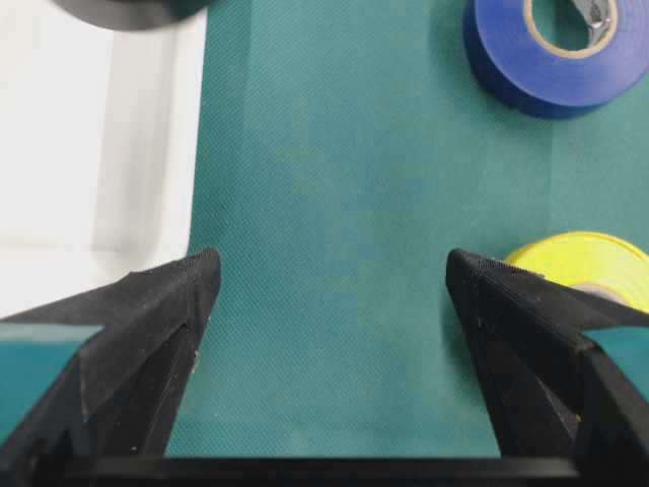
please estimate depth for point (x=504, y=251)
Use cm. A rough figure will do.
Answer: roughly 25 centimetres
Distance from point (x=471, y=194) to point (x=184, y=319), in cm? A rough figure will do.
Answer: roughly 15 centimetres
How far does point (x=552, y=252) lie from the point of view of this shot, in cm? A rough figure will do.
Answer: roughly 24 centimetres
